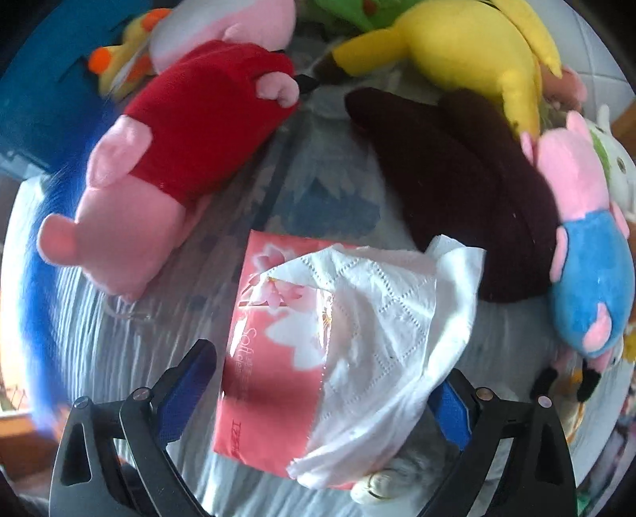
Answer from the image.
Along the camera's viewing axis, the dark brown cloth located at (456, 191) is 140 mm out.
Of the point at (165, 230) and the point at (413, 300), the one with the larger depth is the point at (165, 230).
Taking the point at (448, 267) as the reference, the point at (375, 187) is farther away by 77 mm.
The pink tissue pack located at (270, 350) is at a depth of 91 mm.
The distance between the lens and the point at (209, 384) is 140 mm.
